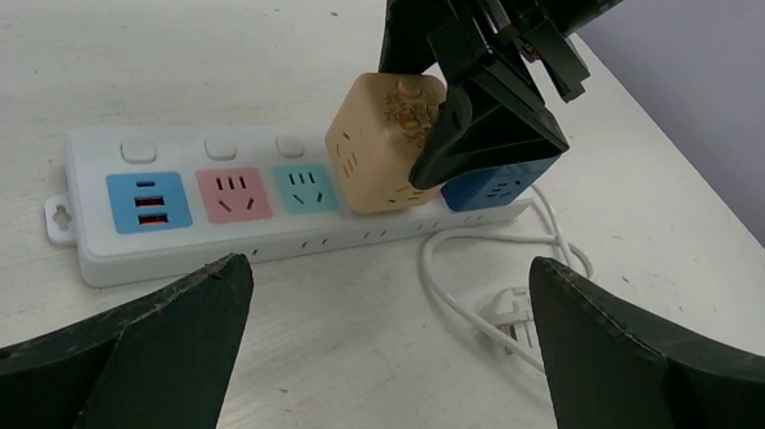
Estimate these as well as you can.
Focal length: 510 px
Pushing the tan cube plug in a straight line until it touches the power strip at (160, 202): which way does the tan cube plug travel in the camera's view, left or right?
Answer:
left
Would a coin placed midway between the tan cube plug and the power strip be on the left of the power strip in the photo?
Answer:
no
